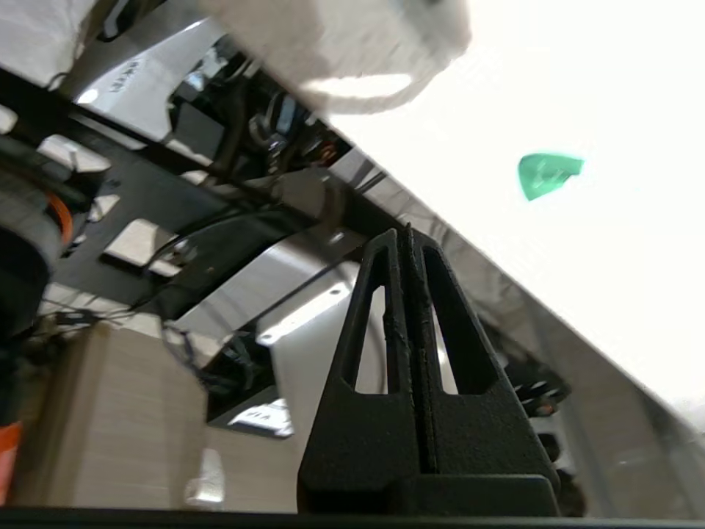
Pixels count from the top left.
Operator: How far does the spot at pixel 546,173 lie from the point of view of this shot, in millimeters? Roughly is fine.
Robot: 230 millimeters
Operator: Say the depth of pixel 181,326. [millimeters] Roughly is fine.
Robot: 425 millimeters
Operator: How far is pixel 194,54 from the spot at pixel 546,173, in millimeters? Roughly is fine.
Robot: 763 millimeters
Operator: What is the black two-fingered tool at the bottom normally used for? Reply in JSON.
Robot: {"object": "gripper", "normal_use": "grasping and holding objects"}
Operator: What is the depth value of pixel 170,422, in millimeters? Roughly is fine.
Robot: 1866 millimeters
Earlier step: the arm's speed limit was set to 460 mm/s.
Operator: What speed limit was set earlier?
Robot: 460 mm/s
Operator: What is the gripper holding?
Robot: The gripper isn't holding anything; its fingers are closed together.
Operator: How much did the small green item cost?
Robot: Can't tell from the photo.
